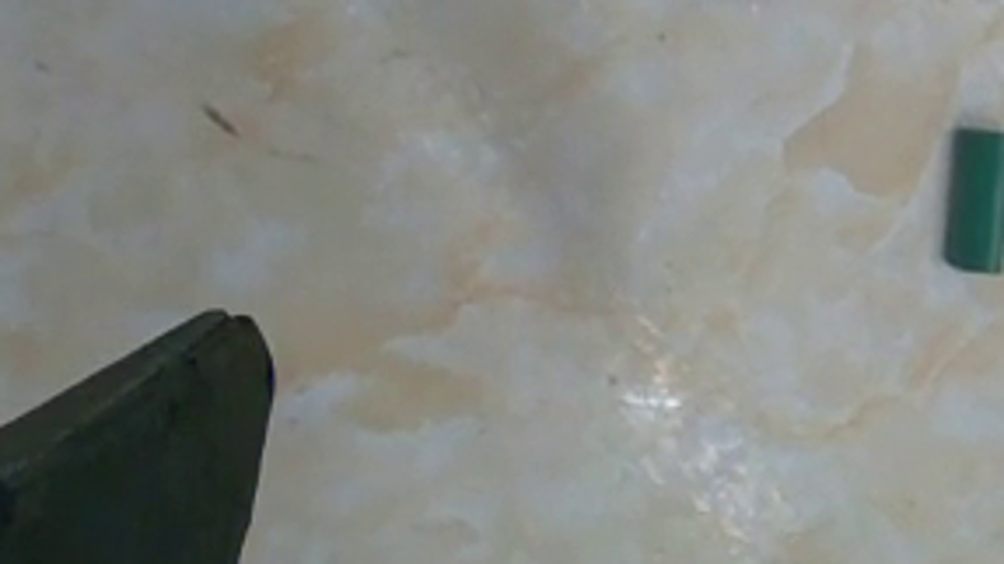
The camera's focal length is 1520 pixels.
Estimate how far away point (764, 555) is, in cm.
32.4
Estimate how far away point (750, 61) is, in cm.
31.8
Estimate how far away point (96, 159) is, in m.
0.292
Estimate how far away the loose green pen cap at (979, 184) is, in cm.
32.7
